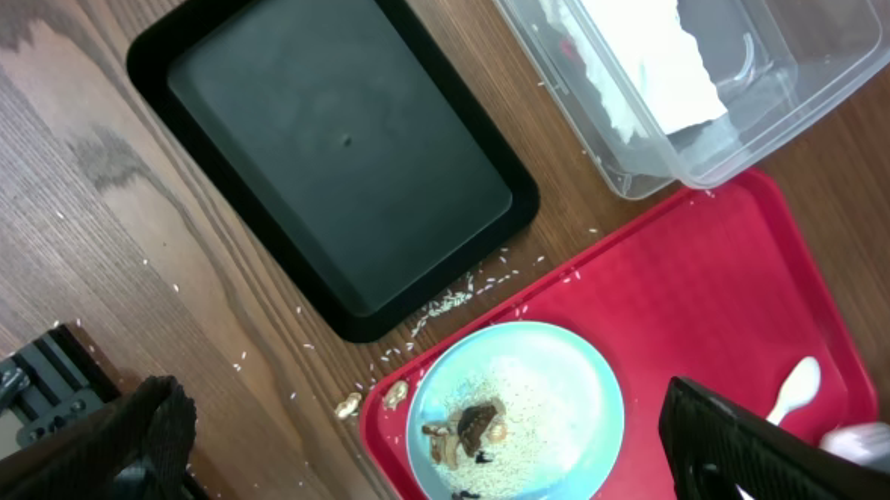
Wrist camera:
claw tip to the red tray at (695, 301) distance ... 41.5 cm
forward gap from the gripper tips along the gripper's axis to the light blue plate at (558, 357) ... 26.0 cm
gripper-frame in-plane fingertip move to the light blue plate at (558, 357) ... 11.3 cm right, then 21.3 cm down
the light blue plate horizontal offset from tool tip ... 11.3 cm right
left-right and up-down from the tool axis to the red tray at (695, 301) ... 23.9 cm right, then 17.6 cm down
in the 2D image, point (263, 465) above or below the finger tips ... below
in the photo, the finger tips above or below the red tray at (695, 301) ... below
